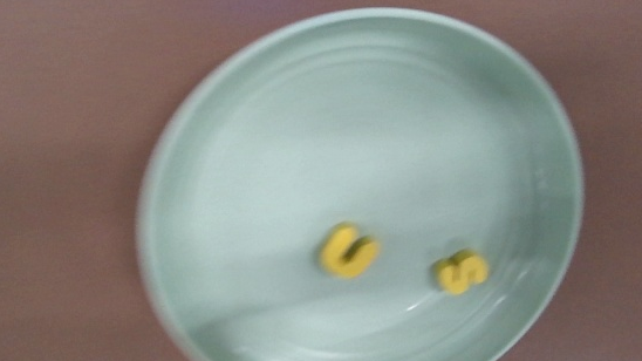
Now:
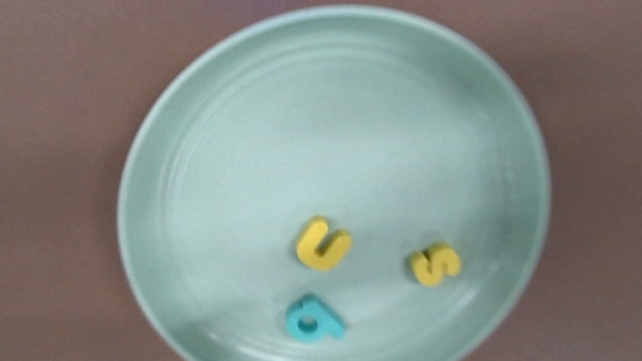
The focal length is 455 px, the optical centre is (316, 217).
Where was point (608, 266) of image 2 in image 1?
[636, 274]
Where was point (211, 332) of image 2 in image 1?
[231, 339]
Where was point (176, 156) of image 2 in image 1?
[201, 160]
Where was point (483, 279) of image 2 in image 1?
[510, 287]
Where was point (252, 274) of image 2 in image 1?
[275, 281]
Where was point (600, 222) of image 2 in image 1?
[629, 228]
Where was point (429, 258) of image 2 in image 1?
[455, 266]
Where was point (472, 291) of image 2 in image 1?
[499, 299]
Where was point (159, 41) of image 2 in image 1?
[186, 43]
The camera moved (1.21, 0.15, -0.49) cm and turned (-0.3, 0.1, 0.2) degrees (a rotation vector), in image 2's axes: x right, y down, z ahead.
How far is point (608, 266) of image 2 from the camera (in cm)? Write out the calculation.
Match in image 1: (636, 274)
Lens distortion: small
Without the rotation = (636, 274) rotated by (0.3, -0.1, -0.2) degrees = (635, 270)
Parallax in x = 635 − 608 = 27 px
Pixels from centre = 635 − 316 = 319 px
Depth = (focal length × move right − pixels from centre × move ahead) ÷ parallax = (455 × 1.21 − 319 × (-0.49)) ÷ 27 = (550.55 − (-156.31)) ÷ 27 = 706.86 ÷ 27 = 26.2 cm
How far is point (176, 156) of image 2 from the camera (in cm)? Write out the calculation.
Match in image 1: (201, 160)
Lens distortion: small
Without the rotation = (201, 160) rotated by (0.3, -0.1, -0.2) degrees = (200, 158)
Parallax in x = 200 − 176 = 24 px
Pixels from centre = 200 − 316 = -116 px
Depth = (focal length × move right − pixels from centre × move ahead) ÷ parallax = (455 × 1.21 − (-116) × (-0.49)) ÷ 24 = (550.55 − 56.84) ÷ 24 = 493.71 ÷ 24 = 20.6 cm
